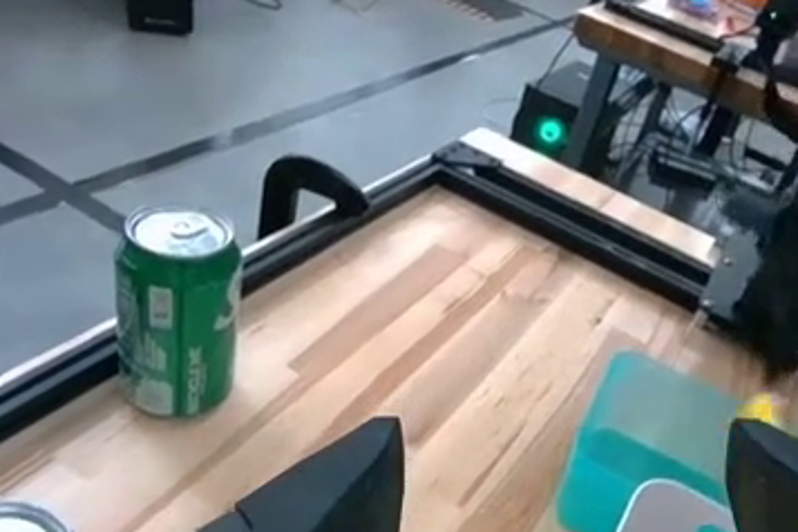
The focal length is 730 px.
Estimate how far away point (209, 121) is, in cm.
260.3
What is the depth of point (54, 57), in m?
2.67
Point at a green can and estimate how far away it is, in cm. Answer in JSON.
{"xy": [177, 255], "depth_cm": 37.2}
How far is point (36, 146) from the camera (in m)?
2.18
